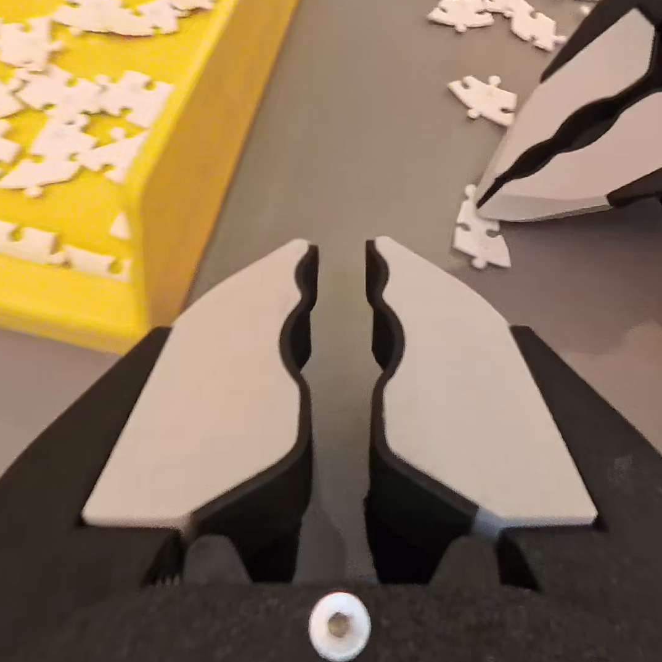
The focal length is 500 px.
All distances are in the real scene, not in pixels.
**Measure pixel (609, 143) to pixel (651, 314), straight line.**
8.6 cm

**Please give distance of pixel (130, 144) from pixel (524, 68).**
21.6 cm

**Range to pixel (142, 399)?**
8.2 cm

**Please verify whether the lens is less than 60 cm from pixel (524, 68).**
yes

**Does pixel (130, 144) or pixel (609, 143) sit farther from the camera?**
pixel (130, 144)

**Could you estimate how far pixel (377, 79) is from the camera?**
25.0 cm

